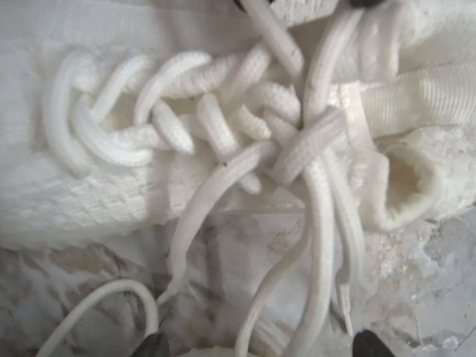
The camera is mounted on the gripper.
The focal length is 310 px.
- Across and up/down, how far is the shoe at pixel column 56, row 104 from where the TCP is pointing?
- left by 5.2cm, then up by 6.7cm
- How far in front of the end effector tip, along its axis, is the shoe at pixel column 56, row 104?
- 1.5cm
